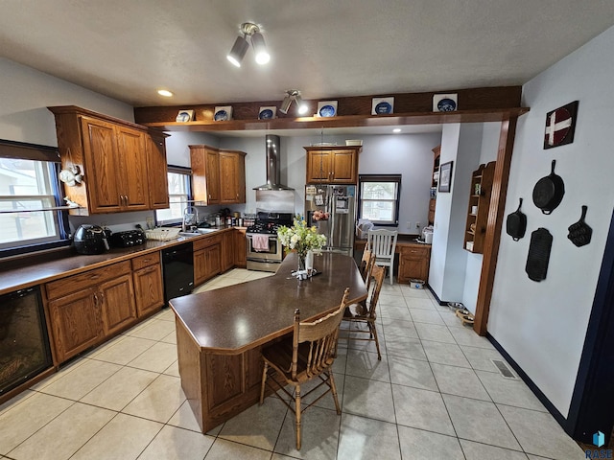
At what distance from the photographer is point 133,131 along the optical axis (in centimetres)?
295

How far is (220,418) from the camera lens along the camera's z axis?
1.65 meters

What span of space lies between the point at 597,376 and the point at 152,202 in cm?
442

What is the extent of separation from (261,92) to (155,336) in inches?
112

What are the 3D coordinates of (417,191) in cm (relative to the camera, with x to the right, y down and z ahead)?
(220, -77, 486)

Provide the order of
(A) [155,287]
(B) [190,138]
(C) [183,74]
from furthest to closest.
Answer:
(B) [190,138]
(A) [155,287]
(C) [183,74]

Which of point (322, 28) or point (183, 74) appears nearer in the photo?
point (322, 28)

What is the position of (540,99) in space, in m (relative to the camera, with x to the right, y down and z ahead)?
(1.98, -1.11, 2.08)

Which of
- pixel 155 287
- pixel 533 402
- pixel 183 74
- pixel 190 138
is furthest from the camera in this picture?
pixel 190 138

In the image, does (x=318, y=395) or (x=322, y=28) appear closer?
(x=322, y=28)

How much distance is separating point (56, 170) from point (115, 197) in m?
0.55

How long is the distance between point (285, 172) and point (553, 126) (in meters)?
4.21

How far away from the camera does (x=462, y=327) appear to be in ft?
9.59

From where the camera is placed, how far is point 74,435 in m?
1.57

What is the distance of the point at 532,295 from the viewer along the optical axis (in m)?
2.04

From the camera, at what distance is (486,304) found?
2.69 metres

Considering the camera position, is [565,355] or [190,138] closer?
[565,355]

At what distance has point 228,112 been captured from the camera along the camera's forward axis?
2.85 meters

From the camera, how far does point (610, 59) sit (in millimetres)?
1511

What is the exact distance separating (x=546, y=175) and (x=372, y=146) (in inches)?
128

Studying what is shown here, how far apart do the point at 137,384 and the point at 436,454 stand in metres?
2.22

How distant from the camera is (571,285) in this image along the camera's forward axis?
1.69 m

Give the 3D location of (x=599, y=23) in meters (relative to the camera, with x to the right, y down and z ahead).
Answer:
(1.77, -1.25, 1.48)
